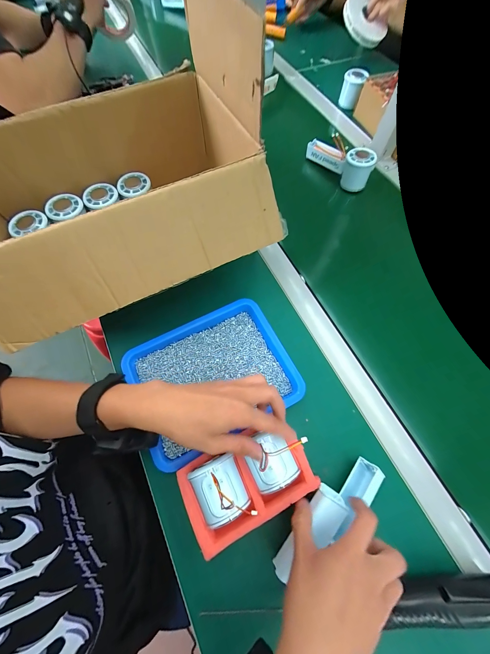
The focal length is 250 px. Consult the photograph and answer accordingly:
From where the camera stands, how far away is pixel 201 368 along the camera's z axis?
367mm

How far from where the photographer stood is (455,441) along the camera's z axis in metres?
0.883

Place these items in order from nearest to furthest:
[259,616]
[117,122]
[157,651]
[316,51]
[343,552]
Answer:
[343,552], [259,616], [117,122], [157,651], [316,51]

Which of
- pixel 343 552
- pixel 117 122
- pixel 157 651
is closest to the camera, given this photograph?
pixel 343 552

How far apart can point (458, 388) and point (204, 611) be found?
0.924 metres

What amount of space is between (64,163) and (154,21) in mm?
1123

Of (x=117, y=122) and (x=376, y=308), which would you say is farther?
(x=376, y=308)

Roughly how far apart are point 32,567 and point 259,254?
0.426 meters

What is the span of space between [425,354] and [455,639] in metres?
0.728

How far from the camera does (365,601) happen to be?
20.0cm

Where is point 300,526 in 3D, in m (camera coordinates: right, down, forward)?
(0.057, 0.203, 0.252)

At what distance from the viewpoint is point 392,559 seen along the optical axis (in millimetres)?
231

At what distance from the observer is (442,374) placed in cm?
83.6

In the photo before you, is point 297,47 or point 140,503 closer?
point 140,503

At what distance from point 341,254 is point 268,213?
608 mm

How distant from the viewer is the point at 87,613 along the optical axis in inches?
8.48

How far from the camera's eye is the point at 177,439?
23.1 centimetres

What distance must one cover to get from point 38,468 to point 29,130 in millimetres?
452

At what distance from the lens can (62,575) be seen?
229 mm

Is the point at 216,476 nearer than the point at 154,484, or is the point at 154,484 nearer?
the point at 216,476

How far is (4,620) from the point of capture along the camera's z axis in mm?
180

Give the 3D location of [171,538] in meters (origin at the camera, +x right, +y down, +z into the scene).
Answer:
(-0.089, 0.258, 0.303)

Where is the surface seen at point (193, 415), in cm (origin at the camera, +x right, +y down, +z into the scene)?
(-4.7, 8.3, 23.2)
